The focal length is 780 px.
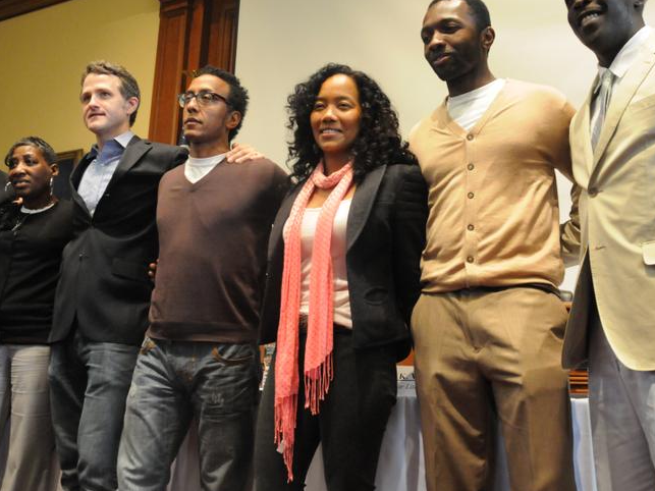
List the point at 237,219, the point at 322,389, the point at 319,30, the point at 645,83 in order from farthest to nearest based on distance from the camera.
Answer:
1. the point at 319,30
2. the point at 237,219
3. the point at 322,389
4. the point at 645,83

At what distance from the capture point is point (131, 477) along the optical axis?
214 centimetres

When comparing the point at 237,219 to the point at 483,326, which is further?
the point at 237,219

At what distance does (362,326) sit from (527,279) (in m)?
0.40

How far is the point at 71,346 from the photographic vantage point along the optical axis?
2.42 metres

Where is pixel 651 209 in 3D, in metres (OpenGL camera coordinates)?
(0.62, 0.07, -1.52)

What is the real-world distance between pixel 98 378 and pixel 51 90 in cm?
439

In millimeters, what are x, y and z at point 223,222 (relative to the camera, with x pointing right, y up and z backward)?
(-306, 68, -2285)

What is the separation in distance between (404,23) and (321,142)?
8.83ft

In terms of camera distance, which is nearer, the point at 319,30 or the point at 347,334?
the point at 347,334

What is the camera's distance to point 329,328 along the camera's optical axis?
6.28 ft

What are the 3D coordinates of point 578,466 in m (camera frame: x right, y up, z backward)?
(0.61, -0.54, -1.91)

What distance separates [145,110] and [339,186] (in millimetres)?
3757

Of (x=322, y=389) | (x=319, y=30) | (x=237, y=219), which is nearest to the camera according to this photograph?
(x=322, y=389)

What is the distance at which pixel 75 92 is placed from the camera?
236 inches

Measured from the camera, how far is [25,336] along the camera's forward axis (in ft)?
8.61

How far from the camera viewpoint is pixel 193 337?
217cm

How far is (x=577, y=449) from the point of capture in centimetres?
192

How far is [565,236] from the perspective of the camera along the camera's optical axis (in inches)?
79.1

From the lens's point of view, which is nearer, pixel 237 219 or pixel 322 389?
pixel 322 389

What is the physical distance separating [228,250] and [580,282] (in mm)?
1036

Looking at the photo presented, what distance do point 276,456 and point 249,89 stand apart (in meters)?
3.55

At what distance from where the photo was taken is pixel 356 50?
4.73m
